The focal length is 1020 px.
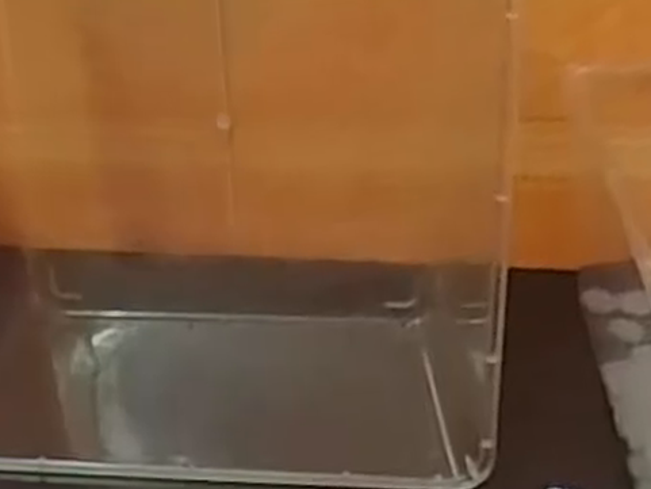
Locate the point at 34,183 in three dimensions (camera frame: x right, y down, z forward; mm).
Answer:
(-196, -41, 674)

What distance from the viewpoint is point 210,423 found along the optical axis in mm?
668

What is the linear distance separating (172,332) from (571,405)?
25.4cm

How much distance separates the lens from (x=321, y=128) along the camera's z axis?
679 millimetres

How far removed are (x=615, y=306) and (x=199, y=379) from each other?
0.272 metres

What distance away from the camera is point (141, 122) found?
0.668 meters

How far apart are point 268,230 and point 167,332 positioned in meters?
0.104

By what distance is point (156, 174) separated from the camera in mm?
685

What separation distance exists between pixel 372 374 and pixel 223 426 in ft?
0.343

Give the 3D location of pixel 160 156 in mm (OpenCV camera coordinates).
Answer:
(-111, -59, 679)

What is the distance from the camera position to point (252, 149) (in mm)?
680

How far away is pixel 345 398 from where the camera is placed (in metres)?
0.665

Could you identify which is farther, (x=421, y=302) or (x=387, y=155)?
(x=387, y=155)

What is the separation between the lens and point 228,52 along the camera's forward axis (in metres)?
0.646

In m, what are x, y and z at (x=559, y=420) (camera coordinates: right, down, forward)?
(0.139, 0.105, 0.616)

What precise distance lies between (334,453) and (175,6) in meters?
0.305

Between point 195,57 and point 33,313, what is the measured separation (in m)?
0.193

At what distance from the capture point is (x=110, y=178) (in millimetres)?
682

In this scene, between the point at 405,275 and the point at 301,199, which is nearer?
the point at 405,275

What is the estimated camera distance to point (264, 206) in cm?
69.8
